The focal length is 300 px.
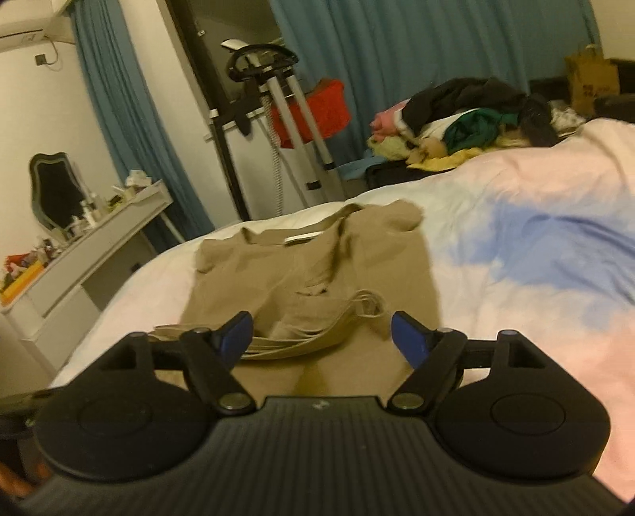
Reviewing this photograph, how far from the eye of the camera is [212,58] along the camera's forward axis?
1316 mm

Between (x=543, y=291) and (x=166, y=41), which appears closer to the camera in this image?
(x=543, y=291)

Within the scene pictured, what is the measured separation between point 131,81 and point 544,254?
205.4 cm

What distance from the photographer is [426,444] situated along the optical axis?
44mm

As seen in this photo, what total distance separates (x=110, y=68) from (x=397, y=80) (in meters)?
1.73

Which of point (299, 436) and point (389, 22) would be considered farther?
point (389, 22)

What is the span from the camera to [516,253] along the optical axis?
182 mm

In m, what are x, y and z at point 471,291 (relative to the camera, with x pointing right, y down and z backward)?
(0.099, 0.029, -0.179)

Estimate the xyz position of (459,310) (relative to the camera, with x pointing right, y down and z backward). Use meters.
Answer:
(0.087, 0.039, -0.172)

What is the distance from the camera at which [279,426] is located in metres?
0.05

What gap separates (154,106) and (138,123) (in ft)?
0.53

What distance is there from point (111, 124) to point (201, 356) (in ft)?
6.82

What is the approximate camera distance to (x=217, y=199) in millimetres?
1781

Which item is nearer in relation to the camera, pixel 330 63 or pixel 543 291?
pixel 543 291

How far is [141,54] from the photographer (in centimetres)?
125.0

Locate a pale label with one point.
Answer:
(302, 238)

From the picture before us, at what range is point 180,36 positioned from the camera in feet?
4.04

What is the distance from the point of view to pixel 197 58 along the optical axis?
1.31 meters
